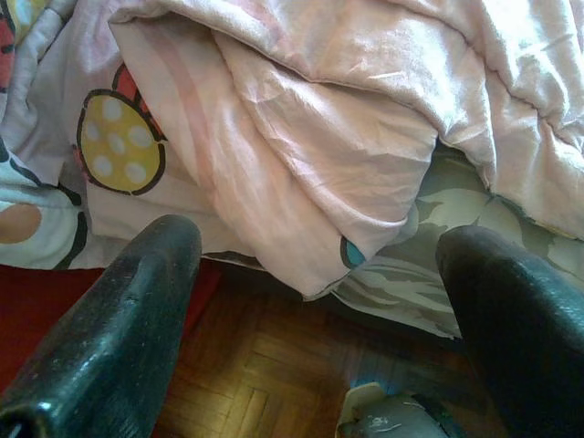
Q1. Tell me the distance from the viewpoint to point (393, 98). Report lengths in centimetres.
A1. 19.1

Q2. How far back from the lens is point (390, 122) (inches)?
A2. 7.7

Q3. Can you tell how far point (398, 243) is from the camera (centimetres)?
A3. 26.9

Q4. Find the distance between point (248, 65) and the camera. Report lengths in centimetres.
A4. 20.2

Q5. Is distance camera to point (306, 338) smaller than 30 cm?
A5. nope

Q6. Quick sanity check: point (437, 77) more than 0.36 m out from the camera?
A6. nope

